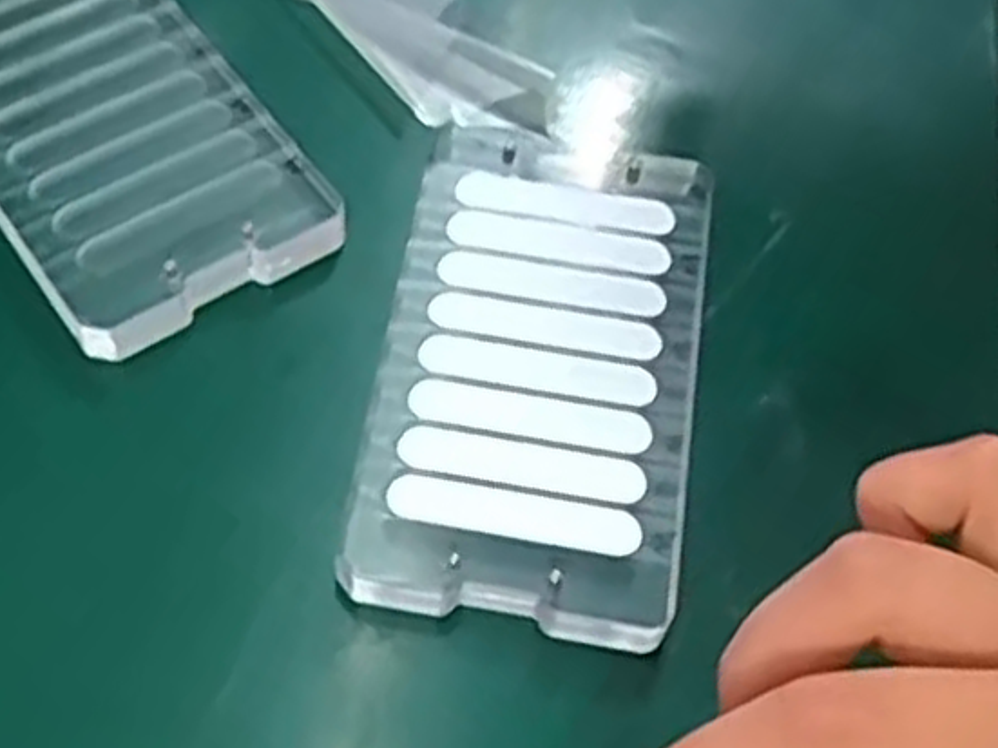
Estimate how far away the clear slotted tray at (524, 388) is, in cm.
27.6
